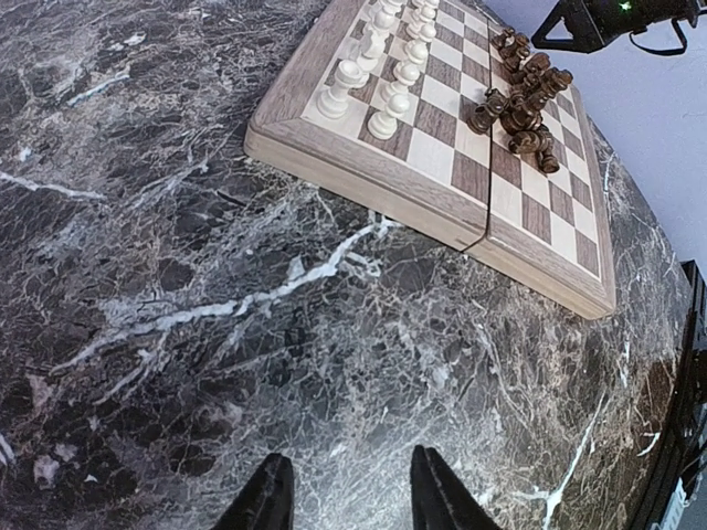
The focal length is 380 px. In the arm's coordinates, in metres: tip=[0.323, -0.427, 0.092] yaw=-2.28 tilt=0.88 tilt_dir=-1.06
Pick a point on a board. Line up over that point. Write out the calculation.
Board: pixel (447, 181)
Going straight down, the gripper lands at: (288, 446)
Gap right in the picture ≈ 0.081 m
Gap up in the picture ≈ 0.139 m
Picture right, in the arm's axes = (cos(yaw), sin(yaw)) = (cos(-2.28), sin(-2.28)) = (-0.651, -0.759)
Picture up, in the arm's axes = (-sin(yaw), cos(yaw)) = (0.759, -0.651)
Move = gap right × picture right + gap up × picture up = 0.081 × (-0.651, -0.759) + 0.139 × (0.759, -0.651) = (0.053, -0.152) m
Goal = tip + move = (0.323, -0.427) + (0.053, -0.152) = (0.376, -0.579) m
Length of the move = √(0.053² + (-0.152)²) = 0.161 m
Already lined up (within 0.02 m)? 0.161 ≥ 0.02, so no
